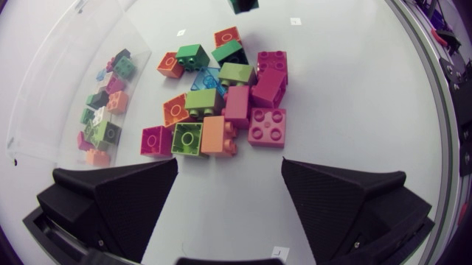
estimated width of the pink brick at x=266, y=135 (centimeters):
2.9
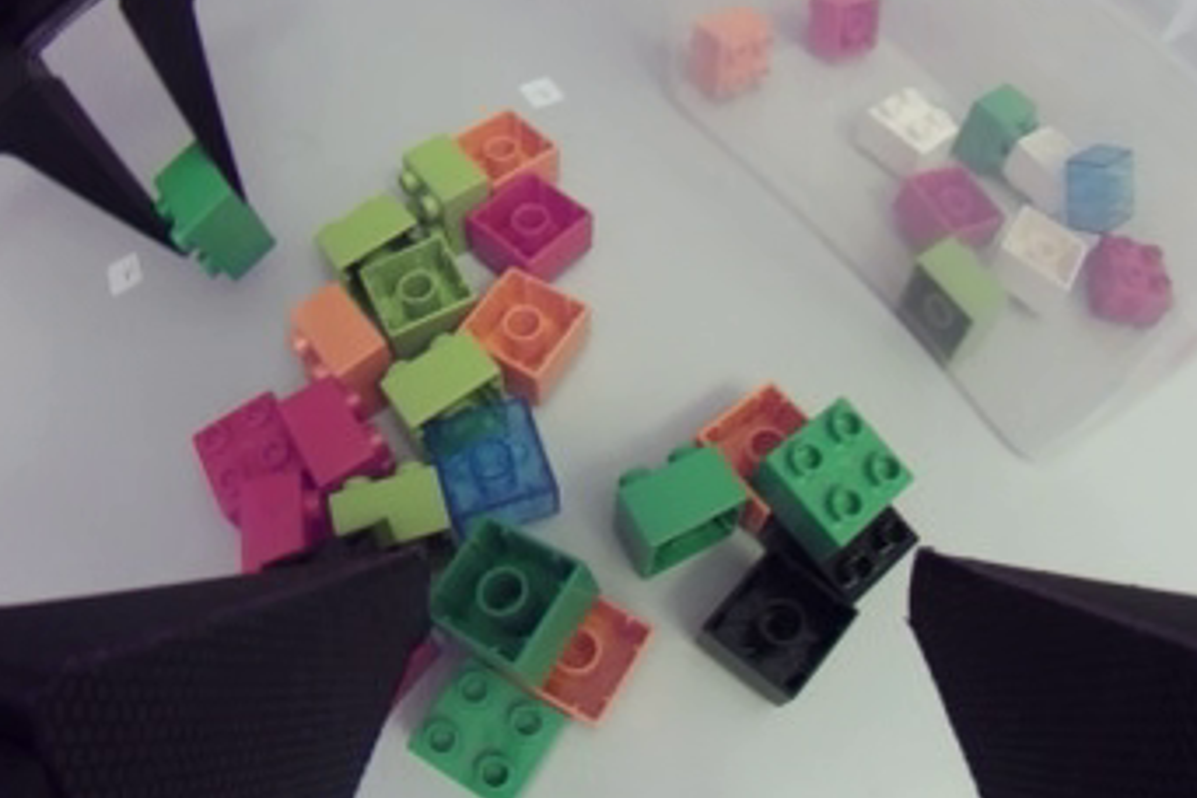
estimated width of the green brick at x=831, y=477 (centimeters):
3.5
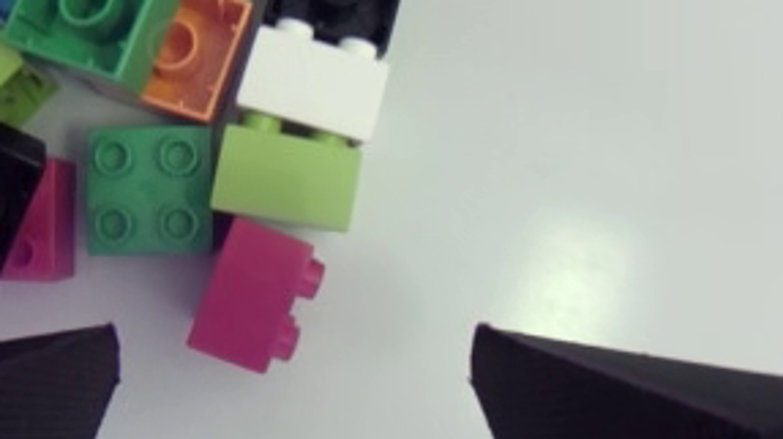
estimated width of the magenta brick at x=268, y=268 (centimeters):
1.9
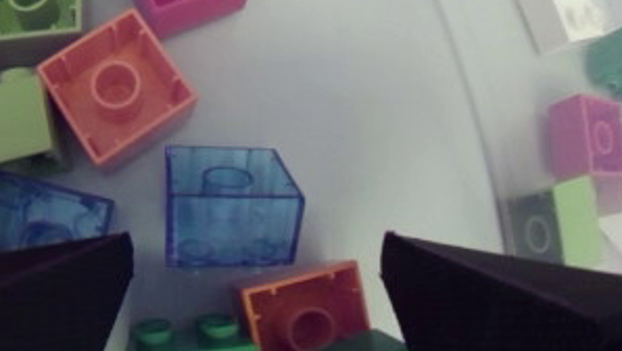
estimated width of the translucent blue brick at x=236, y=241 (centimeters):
3.1
